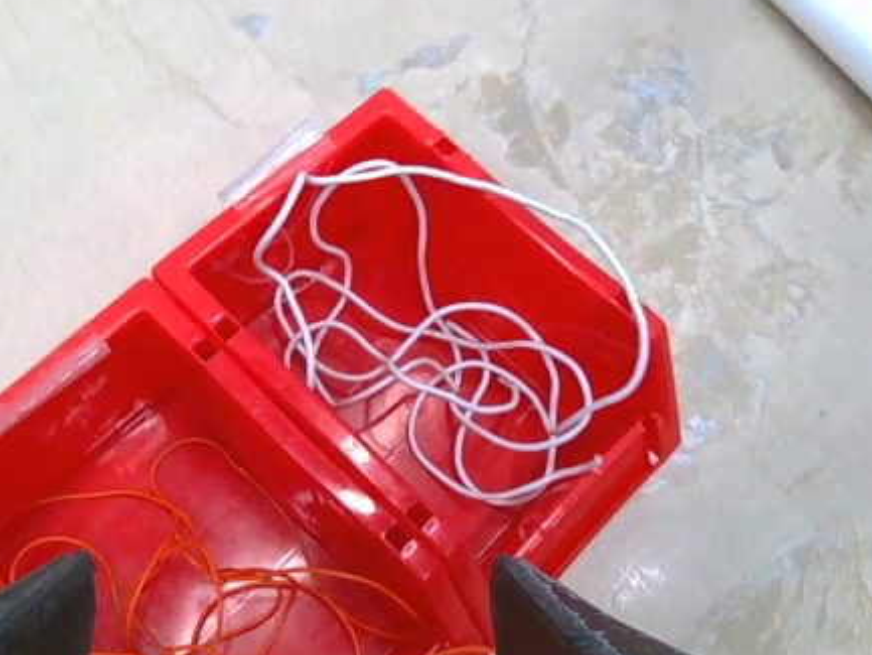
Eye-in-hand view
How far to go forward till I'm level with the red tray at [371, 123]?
0.203 m
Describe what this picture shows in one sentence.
Two red plastic bins sit side by side on a worn, pale surface, one with a tangled white cord and the other with thin orange string, while dark gripper fingers show at the bottom edge.
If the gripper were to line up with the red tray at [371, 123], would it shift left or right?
right
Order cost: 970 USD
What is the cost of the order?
970 USD
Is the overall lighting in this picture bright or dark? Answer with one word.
Bright
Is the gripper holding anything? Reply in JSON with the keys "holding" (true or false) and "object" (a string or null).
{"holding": false, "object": null}
